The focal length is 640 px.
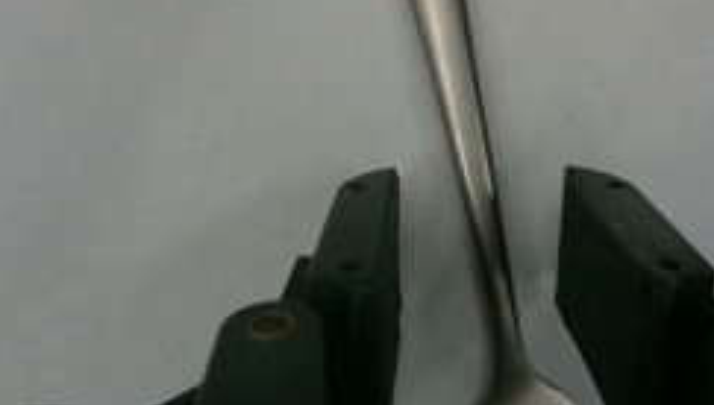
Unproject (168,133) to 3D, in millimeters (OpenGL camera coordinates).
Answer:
(-33, 13, -119)

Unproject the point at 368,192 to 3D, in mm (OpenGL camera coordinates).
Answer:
(2, 2, -91)

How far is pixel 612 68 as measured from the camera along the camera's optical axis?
0.11 meters

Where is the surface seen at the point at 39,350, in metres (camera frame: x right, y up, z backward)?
(-0.056, -0.026, -0.122)

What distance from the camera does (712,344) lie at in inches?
2.57

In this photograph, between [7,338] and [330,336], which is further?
[7,338]

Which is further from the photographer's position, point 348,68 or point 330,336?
point 348,68

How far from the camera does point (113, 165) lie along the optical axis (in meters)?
0.12

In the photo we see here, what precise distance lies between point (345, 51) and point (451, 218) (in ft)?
0.12

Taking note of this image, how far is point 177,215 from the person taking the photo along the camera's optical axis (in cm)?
11.9

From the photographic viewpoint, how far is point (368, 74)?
11.6 centimetres

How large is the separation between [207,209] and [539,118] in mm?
63

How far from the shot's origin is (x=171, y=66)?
118mm

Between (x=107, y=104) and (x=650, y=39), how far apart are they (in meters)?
0.10

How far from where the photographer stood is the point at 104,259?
0.395 ft

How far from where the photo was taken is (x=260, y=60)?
11.7 centimetres

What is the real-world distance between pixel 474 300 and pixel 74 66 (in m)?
0.08

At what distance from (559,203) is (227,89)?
0.06 meters

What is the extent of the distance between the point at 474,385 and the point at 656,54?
0.07 m

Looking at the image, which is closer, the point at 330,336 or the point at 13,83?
the point at 330,336

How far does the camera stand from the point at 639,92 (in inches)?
4.44
